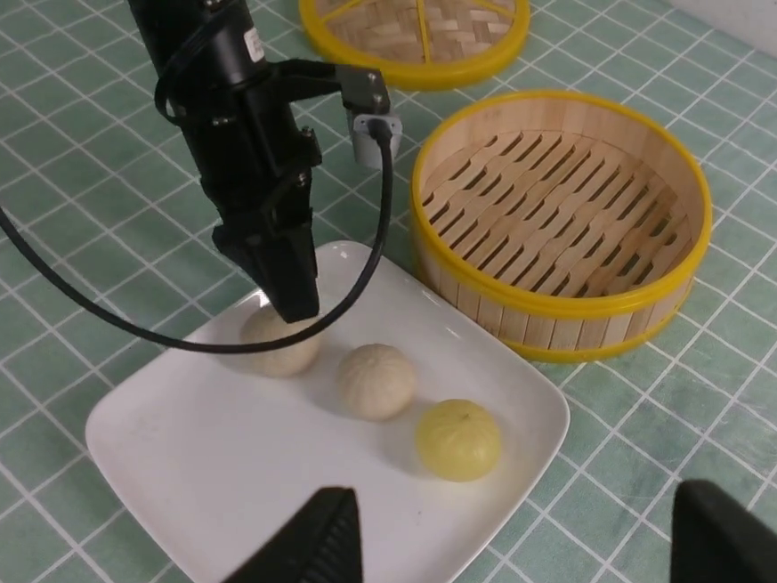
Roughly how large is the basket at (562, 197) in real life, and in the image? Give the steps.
Real size ≈ 22.9 cm
Edge pixels: (436, 129), (680, 304)
Size in the image = √((680 − 436)² + (304 − 129)²) = 300 px
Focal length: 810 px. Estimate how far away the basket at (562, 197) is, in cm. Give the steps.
Depth = focal length × real size ÷ size in the image = 810 × 22.9 ÷ 300 = 61.8 cm
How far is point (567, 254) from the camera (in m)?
0.613
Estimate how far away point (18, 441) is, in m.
0.517
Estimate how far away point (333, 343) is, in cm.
57.5
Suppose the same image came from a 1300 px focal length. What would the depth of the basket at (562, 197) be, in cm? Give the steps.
Depth = focal length × real size ÷ size in the image = 1300 × 22.9 ÷ 300 = 99.2 cm
